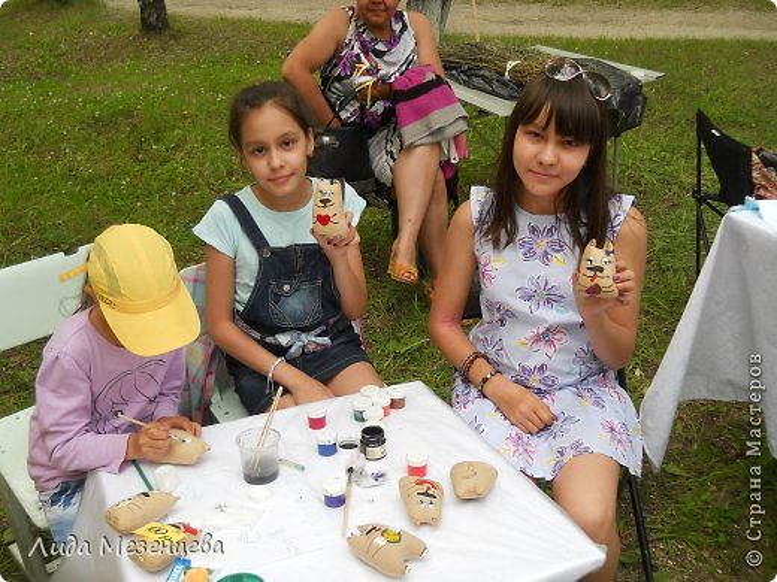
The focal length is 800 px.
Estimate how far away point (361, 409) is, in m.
1.734
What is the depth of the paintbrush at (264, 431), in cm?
153.8
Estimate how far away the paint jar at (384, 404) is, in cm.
174.4
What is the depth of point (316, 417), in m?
1.687
